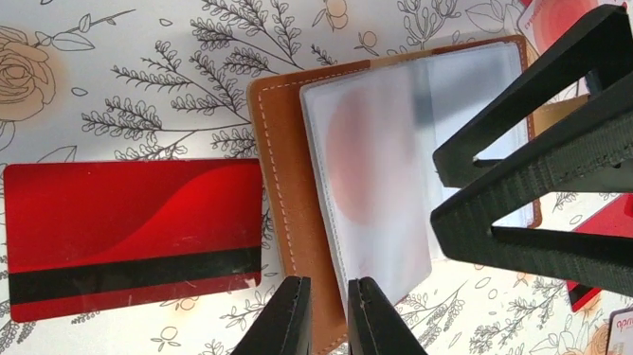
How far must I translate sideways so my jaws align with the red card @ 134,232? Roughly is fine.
left by 7 centimeters
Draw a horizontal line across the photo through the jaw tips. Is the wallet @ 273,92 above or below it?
above
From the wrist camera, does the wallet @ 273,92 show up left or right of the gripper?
left
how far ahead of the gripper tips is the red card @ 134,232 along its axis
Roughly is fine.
5 centimeters
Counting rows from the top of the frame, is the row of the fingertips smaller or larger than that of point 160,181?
larger
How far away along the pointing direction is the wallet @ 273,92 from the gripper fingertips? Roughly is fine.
5 centimeters
